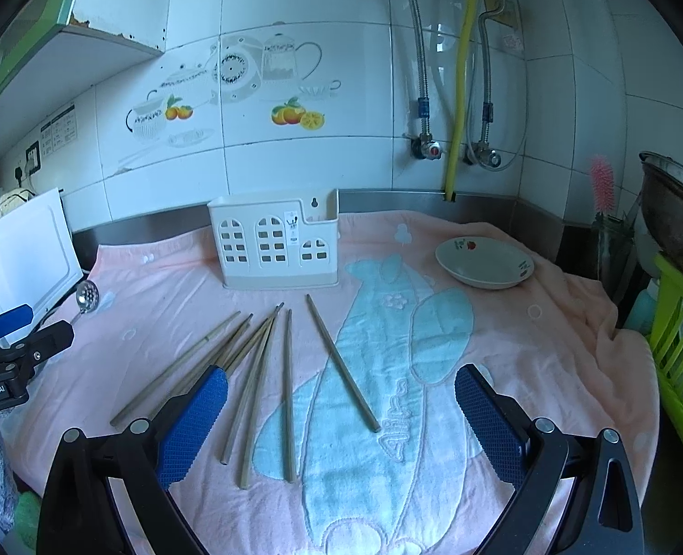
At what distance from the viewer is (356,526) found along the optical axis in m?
0.145

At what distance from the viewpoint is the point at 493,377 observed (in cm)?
26.4

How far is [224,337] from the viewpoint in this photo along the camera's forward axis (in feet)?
1.100

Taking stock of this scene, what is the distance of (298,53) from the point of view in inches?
15.63

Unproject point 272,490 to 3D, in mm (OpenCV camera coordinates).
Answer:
(-55, 168, 171)

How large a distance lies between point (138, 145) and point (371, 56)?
50.8 cm

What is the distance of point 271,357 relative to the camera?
0.305 metres

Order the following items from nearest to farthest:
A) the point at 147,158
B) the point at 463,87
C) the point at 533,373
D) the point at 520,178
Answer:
1. the point at 533,373
2. the point at 463,87
3. the point at 147,158
4. the point at 520,178

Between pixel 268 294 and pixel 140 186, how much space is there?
16.02 inches

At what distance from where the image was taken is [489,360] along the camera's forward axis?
28.6cm

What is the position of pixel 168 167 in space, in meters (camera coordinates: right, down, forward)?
(-0.359, -0.235, 0.474)

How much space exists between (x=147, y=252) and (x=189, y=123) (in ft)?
0.967

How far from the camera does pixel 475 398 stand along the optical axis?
3.31 inches

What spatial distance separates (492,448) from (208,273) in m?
0.518

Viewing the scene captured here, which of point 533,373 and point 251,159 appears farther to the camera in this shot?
point 251,159

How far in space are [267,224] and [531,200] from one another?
56.7 cm

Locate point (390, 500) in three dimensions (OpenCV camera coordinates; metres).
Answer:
(0.038, 0.171, 0.163)

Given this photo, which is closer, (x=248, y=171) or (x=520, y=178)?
(x=248, y=171)

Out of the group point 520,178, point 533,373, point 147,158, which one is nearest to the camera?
point 533,373

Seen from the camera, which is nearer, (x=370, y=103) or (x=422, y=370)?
(x=422, y=370)

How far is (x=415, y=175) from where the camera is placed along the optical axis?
0.538 m

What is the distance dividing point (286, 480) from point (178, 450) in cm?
16.4

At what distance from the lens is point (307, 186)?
0.534m
